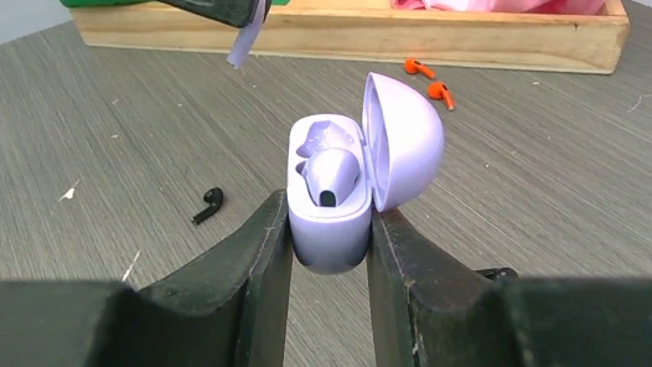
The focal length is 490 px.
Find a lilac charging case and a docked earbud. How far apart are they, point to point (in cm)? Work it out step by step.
Lilac charging case: pixel (397, 148), depth ~ 10.8 cm
Docked earbud: pixel (331, 172), depth ~ 11.4 cm
Gap in the image plane ~ 1.6 cm
Depth gap = 11.4 - 10.8 = 0.6 cm
Distance = sqrt(gap in the image plane**2 + depth gap**2) = sqrt(1.6**2 + 0.6**2) = 1.7 cm
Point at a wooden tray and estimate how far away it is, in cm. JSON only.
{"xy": [339, 15], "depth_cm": 46.7}
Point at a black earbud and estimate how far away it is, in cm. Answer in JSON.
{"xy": [212, 197], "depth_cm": 36.5}
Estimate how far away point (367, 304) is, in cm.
29.8
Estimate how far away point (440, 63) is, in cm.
47.9
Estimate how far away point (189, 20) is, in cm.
50.8
